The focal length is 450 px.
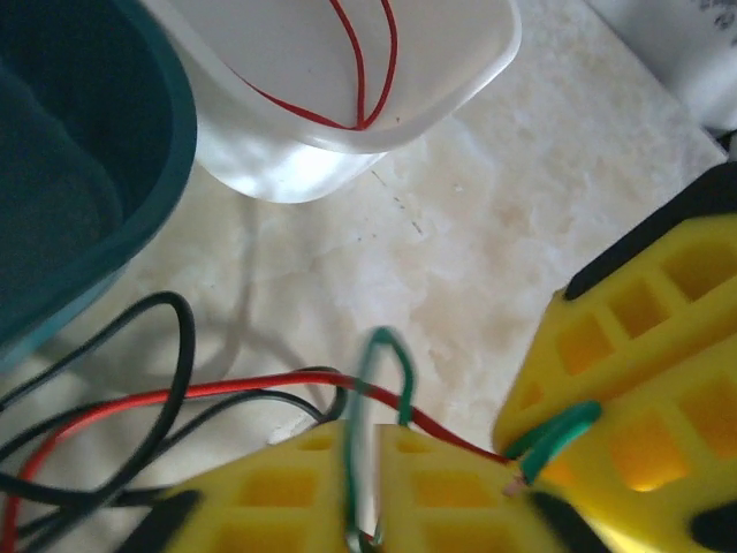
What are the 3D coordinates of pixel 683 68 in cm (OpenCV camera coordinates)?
(32.1, -21.1, 44.6)

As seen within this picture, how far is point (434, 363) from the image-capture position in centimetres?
19.7

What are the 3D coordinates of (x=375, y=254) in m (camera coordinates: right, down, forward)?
(0.007, -0.012, 0.202)

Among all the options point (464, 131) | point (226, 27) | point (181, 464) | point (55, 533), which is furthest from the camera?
point (464, 131)

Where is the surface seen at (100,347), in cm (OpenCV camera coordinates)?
(-8.2, 2.1, 14.3)

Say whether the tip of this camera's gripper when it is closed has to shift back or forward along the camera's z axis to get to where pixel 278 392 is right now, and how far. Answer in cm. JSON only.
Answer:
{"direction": "forward", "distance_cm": 6.8}

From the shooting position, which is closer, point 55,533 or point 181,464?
point 55,533

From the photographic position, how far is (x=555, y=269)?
0.833 feet

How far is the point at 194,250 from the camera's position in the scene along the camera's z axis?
16.6 centimetres

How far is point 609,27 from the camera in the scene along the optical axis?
39.9 cm

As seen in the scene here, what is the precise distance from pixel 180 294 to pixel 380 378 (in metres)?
0.08

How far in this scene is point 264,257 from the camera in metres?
0.18

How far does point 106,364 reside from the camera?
14.2 centimetres

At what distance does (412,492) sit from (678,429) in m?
0.04

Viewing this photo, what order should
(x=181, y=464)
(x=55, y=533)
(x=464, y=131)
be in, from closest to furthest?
(x=55, y=533) → (x=181, y=464) → (x=464, y=131)

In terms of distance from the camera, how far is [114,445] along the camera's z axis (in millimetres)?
136

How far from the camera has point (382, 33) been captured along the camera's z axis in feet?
0.80

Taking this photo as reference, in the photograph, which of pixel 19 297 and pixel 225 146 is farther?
pixel 225 146

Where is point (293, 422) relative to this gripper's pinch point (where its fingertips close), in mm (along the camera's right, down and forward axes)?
(-25, 17, 69)

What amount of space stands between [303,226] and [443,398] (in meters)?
0.09

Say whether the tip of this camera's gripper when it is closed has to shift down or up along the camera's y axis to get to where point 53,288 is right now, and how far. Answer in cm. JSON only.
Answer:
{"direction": "up", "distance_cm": 3.3}

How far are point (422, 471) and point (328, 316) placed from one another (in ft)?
0.38

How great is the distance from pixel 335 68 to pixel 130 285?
144 millimetres

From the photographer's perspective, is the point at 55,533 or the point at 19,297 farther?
the point at 55,533

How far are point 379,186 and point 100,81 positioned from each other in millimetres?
121

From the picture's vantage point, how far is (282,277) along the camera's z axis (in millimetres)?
179

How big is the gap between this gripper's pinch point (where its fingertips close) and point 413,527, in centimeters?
3.7
